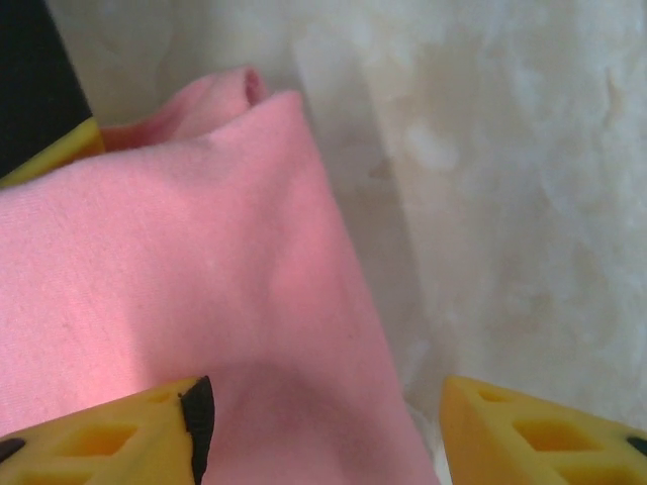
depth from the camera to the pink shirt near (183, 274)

Depth: 12.6 centimeters.

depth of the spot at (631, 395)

Depth: 21.3 centimeters.

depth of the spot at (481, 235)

Depth: 17.5 centimeters.

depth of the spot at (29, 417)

Depth: 12.0 centimeters.

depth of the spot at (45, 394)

Depth: 12.1 centimeters.

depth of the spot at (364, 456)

Depth: 16.1 centimeters.

